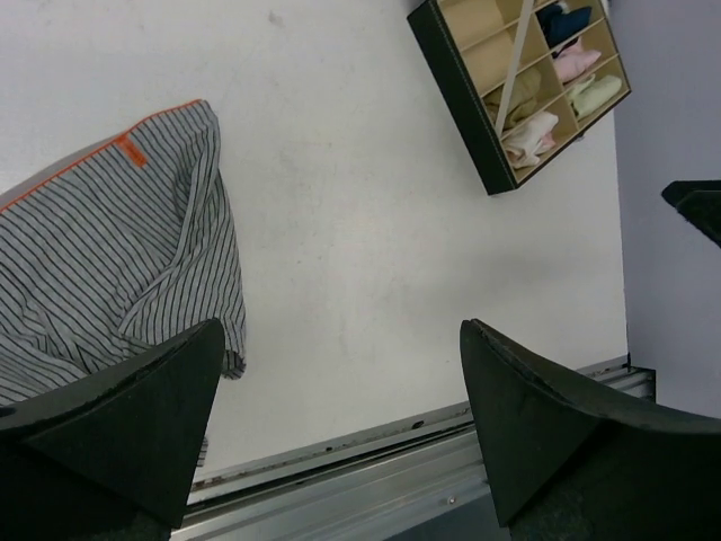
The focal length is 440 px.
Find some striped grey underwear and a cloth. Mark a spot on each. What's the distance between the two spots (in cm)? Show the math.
Striped grey underwear: at (118, 250), depth ≈ 37.2 cm
Cloth: at (532, 141), depth ≈ 58.3 cm
Difference in the image plane ≈ 46.1 cm
Depth difference = 58.3 - 37.2 = 21.1 cm
Total distance = √(difference in the image plane² + depth difference²) = √(46.1² + 21.1²) = 50.7 cm
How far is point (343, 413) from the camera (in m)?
0.481
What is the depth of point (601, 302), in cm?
73.5
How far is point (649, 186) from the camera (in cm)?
78.0
